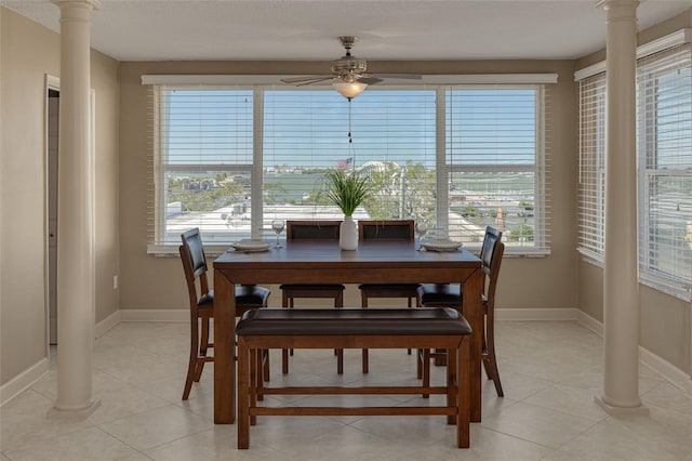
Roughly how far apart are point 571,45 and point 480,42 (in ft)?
2.54

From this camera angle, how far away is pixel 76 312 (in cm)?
357

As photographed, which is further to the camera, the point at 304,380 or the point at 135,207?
the point at 135,207

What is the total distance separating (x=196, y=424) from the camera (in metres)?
3.47

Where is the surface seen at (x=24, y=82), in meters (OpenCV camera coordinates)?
(-2.04, -0.94, 4.12)

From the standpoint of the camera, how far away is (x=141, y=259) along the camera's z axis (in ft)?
19.6

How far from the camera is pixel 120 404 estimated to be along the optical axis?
379cm

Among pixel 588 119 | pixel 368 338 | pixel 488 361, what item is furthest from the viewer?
pixel 588 119

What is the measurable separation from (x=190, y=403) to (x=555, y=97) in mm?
4155

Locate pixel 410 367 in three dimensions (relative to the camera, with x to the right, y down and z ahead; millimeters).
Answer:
(450, 957, 4539)

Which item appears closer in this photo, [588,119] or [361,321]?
[361,321]

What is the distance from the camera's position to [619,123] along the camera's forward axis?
11.6 ft

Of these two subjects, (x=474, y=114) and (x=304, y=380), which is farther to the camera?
(x=474, y=114)

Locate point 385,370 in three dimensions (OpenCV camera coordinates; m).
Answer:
(0.27, 0.96, 4.45)

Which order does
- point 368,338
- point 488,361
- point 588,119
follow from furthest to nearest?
1. point 588,119
2. point 488,361
3. point 368,338

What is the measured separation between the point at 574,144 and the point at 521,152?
47 centimetres

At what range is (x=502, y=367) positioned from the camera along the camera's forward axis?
14.9 ft

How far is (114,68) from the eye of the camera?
5742 millimetres

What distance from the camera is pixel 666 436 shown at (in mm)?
3297

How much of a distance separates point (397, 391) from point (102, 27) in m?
3.27

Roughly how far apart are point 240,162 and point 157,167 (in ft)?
2.51

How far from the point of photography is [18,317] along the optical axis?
4078 mm

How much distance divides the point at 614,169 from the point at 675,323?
4.49 ft
